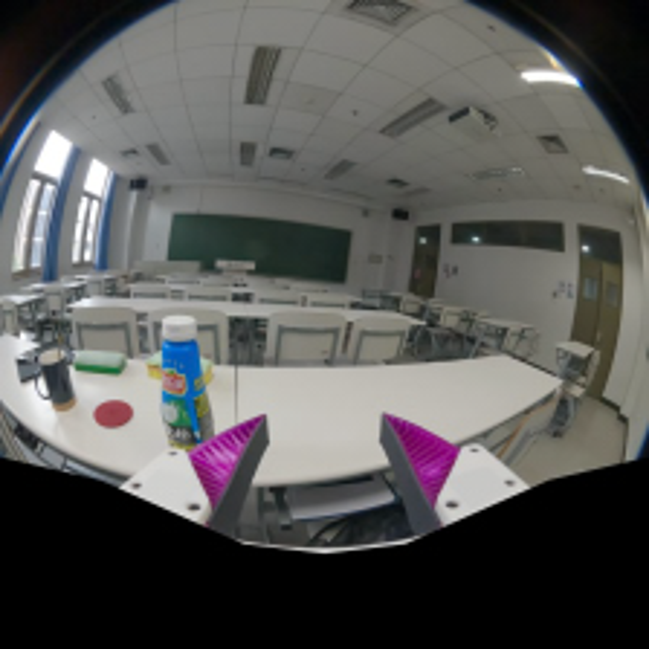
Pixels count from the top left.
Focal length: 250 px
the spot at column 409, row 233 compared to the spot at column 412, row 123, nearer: the spot at column 412, row 123
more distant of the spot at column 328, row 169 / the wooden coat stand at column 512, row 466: not in the image
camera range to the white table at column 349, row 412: 0.51 meters
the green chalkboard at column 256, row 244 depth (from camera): 6.10 meters
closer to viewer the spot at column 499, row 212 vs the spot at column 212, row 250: the spot at column 499, row 212
